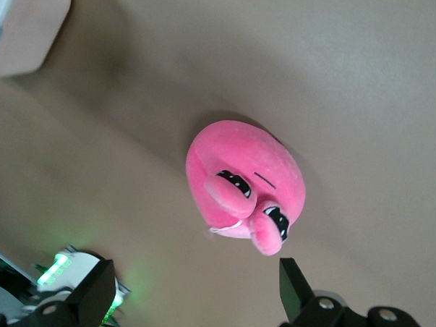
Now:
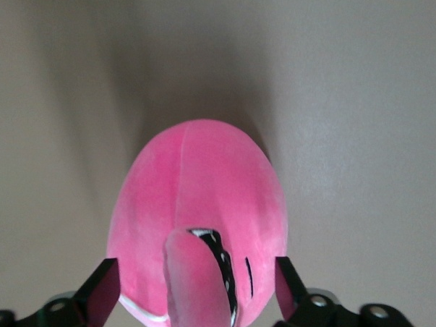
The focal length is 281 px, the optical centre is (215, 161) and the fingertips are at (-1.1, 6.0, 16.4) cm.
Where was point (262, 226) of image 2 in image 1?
[252, 154]
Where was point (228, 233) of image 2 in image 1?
[236, 168]
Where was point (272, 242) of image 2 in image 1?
[265, 157]
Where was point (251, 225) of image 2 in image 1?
[245, 157]
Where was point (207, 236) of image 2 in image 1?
[219, 173]
